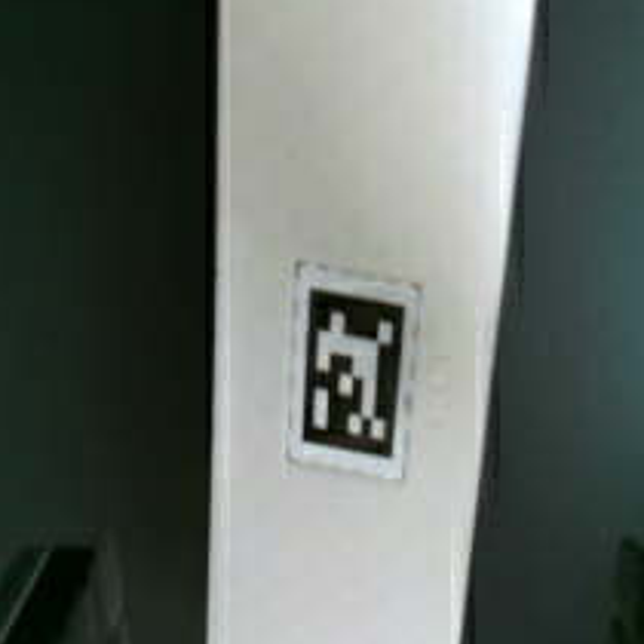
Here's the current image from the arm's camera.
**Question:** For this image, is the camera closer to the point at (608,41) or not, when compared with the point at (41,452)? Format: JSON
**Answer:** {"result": true}

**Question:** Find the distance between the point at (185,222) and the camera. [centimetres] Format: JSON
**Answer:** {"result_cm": 12.9}

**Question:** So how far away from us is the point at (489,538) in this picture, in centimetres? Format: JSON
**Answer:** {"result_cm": 14.1}

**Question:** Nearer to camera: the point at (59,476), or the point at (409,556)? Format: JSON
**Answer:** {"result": "point at (409,556)"}

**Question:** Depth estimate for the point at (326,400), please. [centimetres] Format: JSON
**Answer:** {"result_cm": 10.3}

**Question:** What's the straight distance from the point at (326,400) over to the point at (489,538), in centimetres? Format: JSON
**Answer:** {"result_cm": 6.7}

